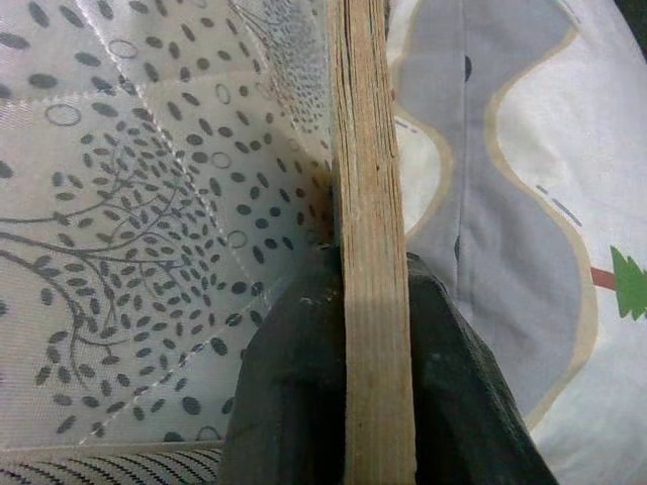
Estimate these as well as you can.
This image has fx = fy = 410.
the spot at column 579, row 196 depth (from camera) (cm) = 23.6
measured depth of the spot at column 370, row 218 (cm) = 6.9
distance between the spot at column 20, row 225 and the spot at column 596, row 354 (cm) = 24.2
